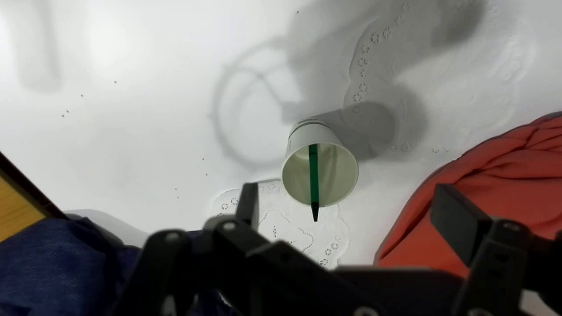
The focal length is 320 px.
**Question:** Need depth of the surface at x=125, y=233 from the camera.
1. 0.297 m
2. 0.518 m
**Answer:** 2

**Question:** Which would the camera see as farther away: the surface at x=148, y=21 or the surface at x=25, y=199?
1. the surface at x=148, y=21
2. the surface at x=25, y=199
**Answer:** 2

**Question:** What's farther from the viewpoint: the surface at x=239, y=43 or the surface at x=421, y=271?
1. the surface at x=421, y=271
2. the surface at x=239, y=43
**Answer:** 2

**Question:** How far does the green pen at x=314, y=176 lie from the point of view of this shot?
1. 0.401 m
2. 0.193 m
3. 0.833 m
4. 0.093 m
**Answer:** 1

